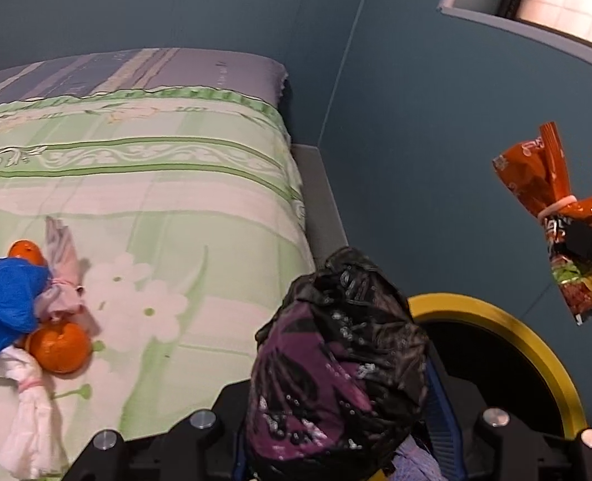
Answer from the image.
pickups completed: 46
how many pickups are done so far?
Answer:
46 pickups are done so far.
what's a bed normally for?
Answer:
sleeping or resting on
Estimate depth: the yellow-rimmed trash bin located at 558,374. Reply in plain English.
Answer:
Maybe 0.268 m.
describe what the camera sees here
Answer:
A gripper is at a black and purple plastic bundle near a yellow-rimmed round container, beside a bed with a green and white floral sheet, some orange round items and tied-up plastic wrappers, with a blue wall behind.
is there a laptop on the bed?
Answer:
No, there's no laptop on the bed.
